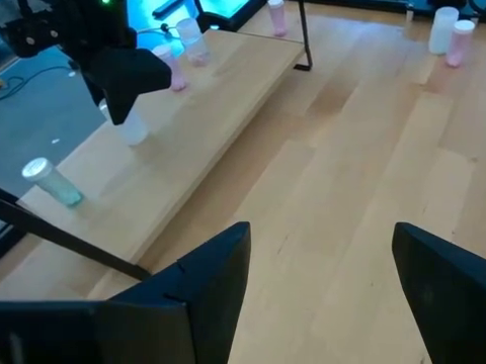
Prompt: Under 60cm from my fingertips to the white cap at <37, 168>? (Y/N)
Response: Y

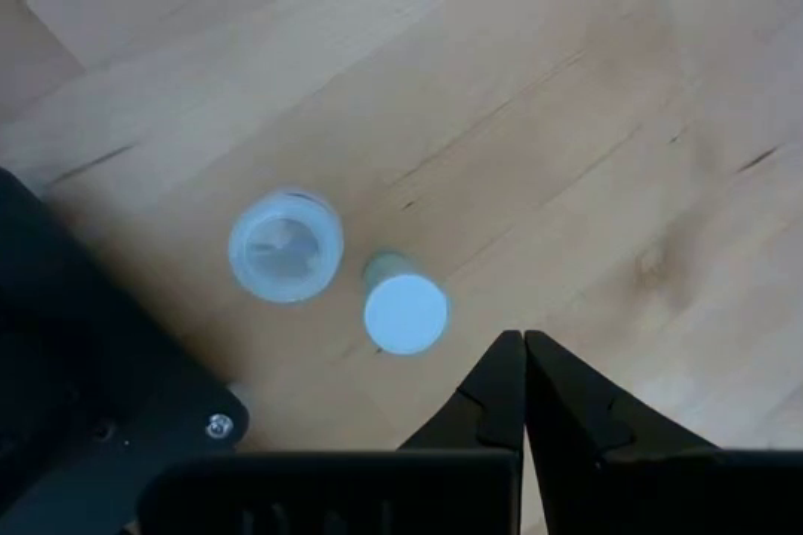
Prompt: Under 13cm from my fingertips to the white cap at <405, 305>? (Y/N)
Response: Y

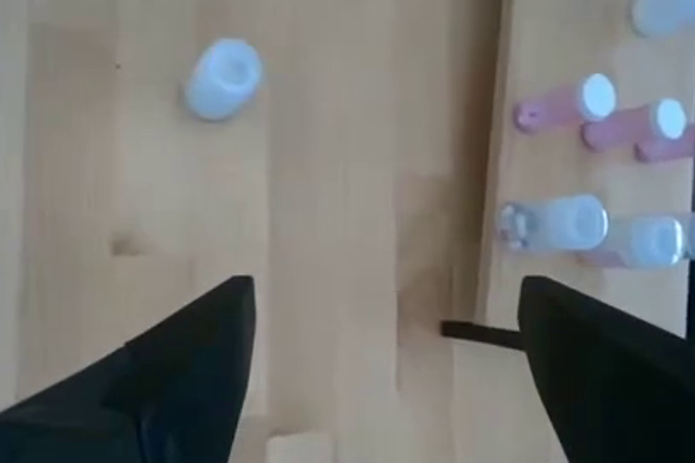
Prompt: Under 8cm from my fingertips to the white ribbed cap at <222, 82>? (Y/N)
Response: N

